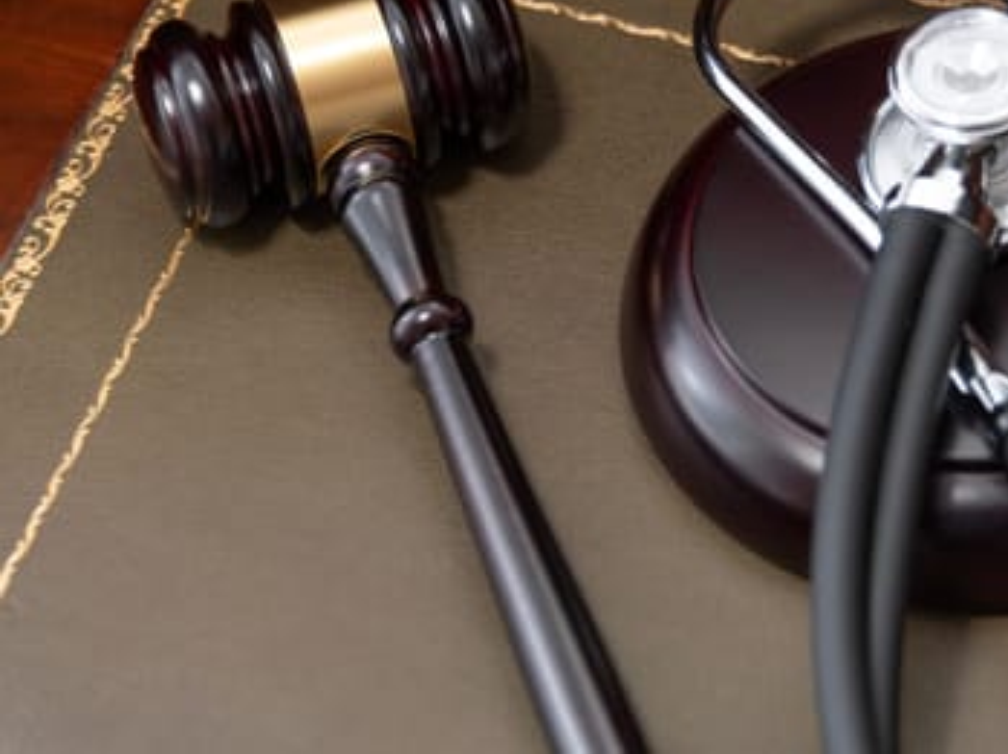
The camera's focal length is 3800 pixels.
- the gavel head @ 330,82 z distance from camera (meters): 0.73
